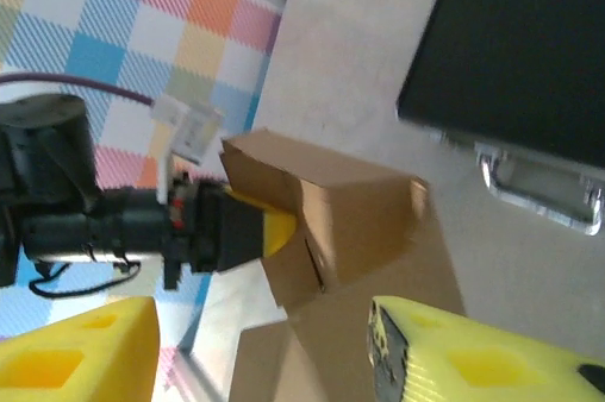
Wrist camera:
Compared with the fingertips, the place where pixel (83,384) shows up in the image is lower.
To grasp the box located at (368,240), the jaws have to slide right.
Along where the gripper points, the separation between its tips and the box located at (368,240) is 0.07 m.
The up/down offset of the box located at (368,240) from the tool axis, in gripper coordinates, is 0.03 m down.
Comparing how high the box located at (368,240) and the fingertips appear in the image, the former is higher.
